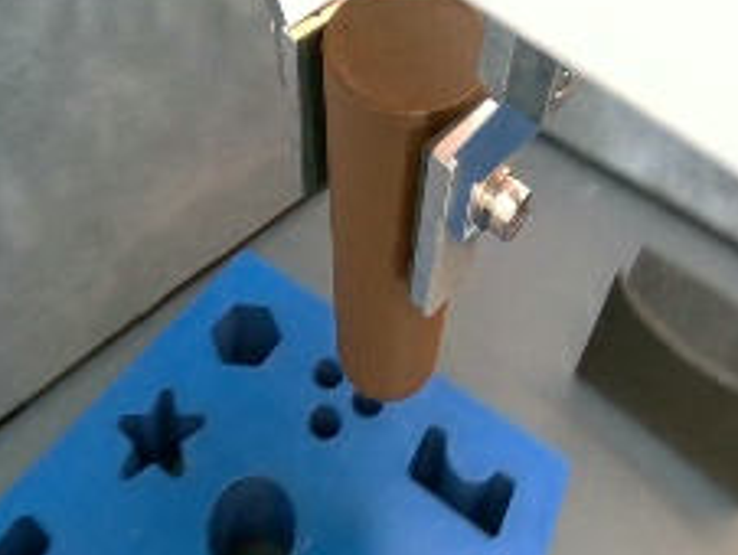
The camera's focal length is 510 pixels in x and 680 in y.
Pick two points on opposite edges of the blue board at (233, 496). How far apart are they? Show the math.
True size ≈ 27.7 cm
Opposite edges: (4, 496), (560, 496)
Size in the image = 560 - 4 = 556 px
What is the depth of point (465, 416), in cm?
28.8
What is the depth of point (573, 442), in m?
0.35
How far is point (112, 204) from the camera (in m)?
0.37
